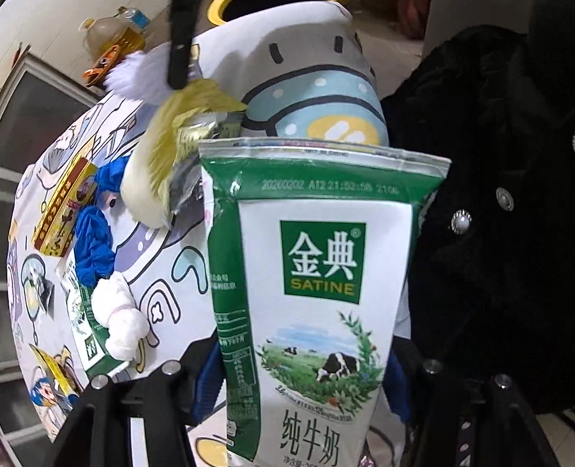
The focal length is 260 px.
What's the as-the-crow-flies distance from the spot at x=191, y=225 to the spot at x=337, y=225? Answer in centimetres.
around 16.6 centimetres
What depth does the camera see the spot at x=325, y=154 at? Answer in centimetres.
around 7.7 centimetres
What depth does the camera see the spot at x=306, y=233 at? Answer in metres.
around 0.079 metres
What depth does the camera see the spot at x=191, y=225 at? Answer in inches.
around 8.3 inches
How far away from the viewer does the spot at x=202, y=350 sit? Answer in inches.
around 3.5 inches
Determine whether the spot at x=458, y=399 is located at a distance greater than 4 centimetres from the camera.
yes
